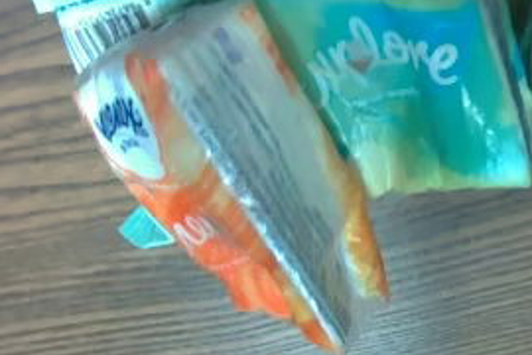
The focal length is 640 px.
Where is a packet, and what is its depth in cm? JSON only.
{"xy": [198, 109], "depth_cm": 11.3}
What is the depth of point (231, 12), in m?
0.118
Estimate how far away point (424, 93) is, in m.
0.120
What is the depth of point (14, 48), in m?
0.178
